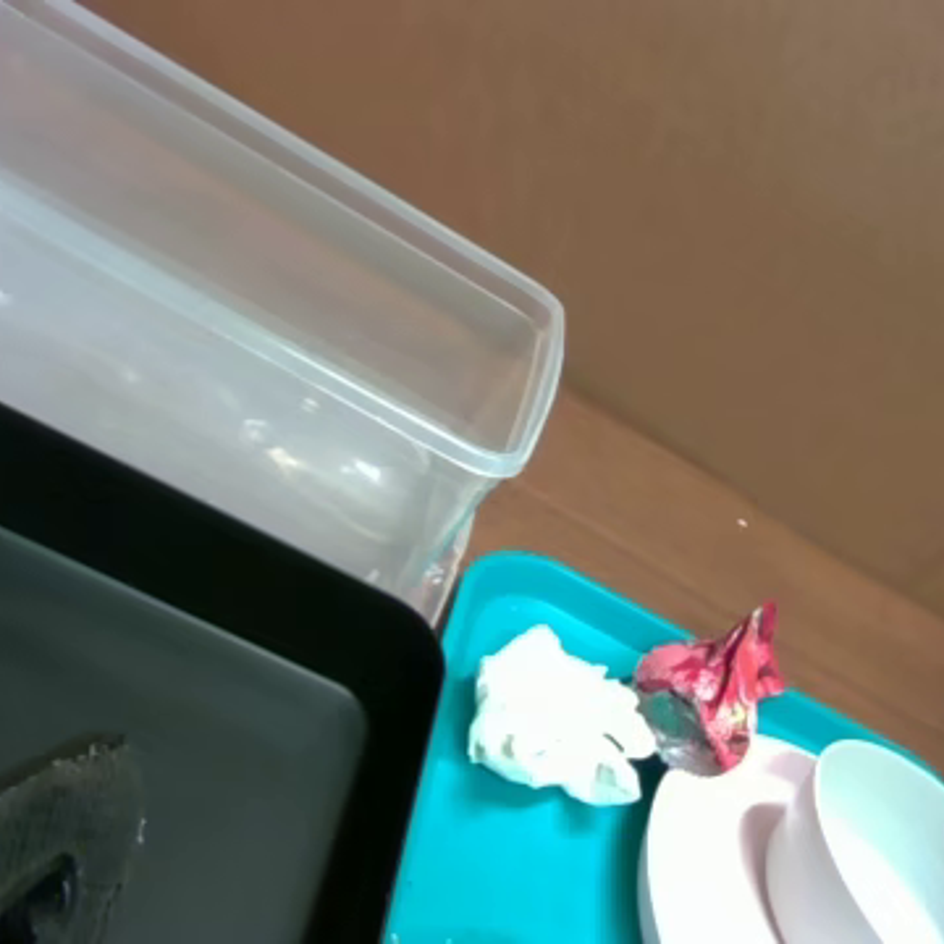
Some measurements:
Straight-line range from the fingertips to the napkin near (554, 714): 8.7 in.
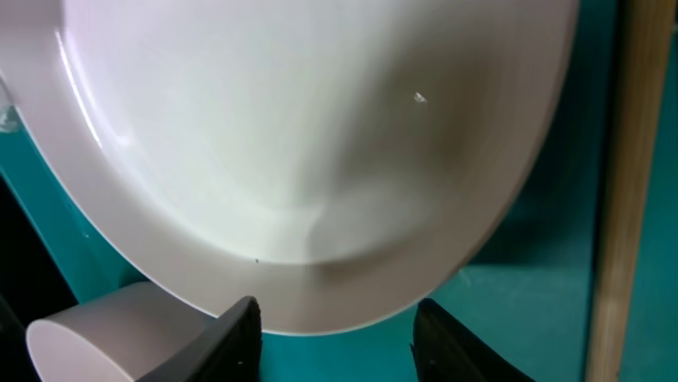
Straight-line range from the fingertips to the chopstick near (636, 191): 3.2 in.
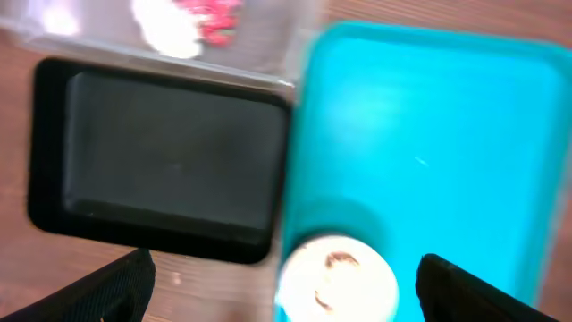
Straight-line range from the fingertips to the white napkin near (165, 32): 12.3 in.
